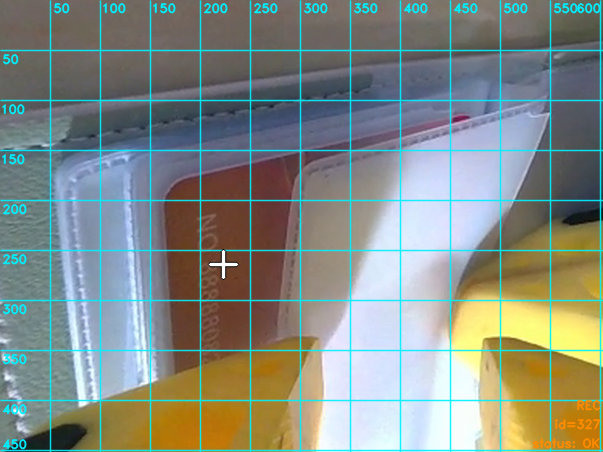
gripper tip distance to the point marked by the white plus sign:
1.2in
